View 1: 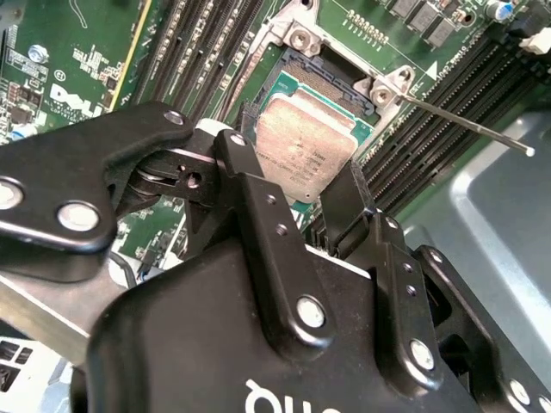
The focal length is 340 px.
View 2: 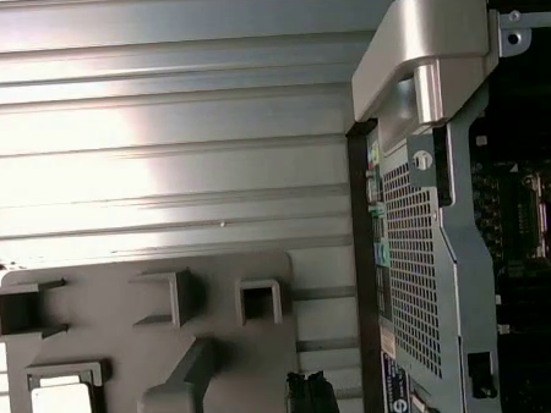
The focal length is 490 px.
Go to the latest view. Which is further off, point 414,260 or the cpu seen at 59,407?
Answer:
The cpu seen at 59,407.
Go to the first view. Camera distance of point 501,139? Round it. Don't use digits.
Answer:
Four inches.
